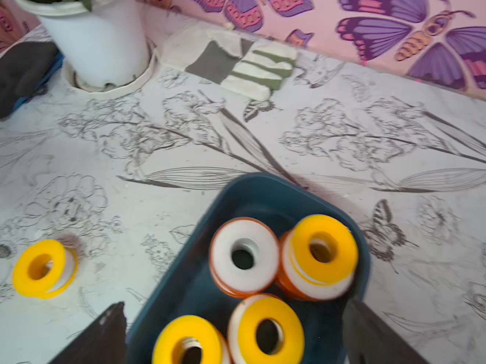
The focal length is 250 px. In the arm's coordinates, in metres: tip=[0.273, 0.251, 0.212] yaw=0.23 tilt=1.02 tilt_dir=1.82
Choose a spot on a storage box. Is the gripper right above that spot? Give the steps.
Storage box: pixel (255, 183)
Going straight down, the gripper lands at: (240, 332)
Error right in the picture ≈ 0.019 m
Error up in the picture ≈ 0.142 m
Picture right, in the arm's axes = (cos(yaw), sin(yaw)) = (cos(0.23), sin(0.23)) = (0.974, 0.228)
Picture up, in the arm's axes = (-sin(yaw), cos(yaw)) = (-0.228, 0.974)
Move = error right × picture right + error up × picture up = 0.019 × (0.974, 0.228) + 0.142 × (-0.228, 0.974) = (-0.014, 0.143) m
Goal = tip + move = (0.273, 0.251) + (-0.014, 0.143) = (0.259, 0.394) m
Distance to move = √((-0.014)² + 0.143²) = 0.144 m
Lined up (within 0.02 m)? 0.144 ≥ 0.02, so no
